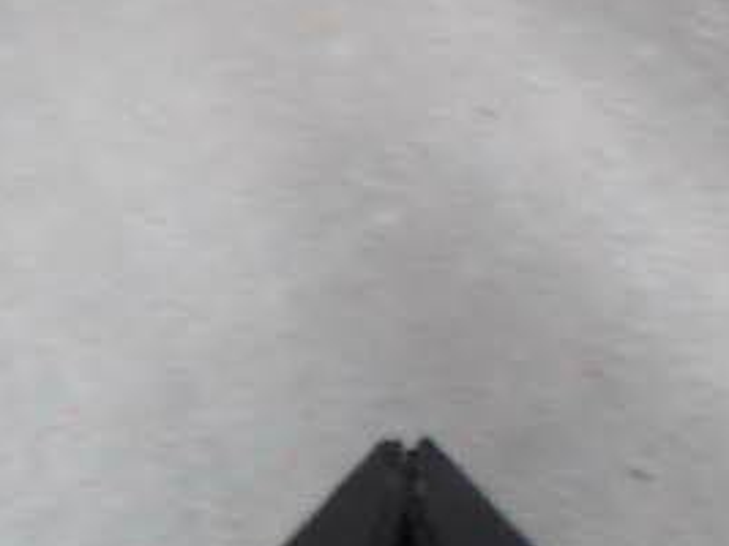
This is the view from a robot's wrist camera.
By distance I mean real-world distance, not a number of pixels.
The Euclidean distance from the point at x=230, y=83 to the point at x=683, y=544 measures 0.246m.
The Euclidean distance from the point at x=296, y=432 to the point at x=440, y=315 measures 0.063m.
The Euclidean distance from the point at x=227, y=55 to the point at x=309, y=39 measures 0.034m.
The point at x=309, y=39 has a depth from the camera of 0.490m.
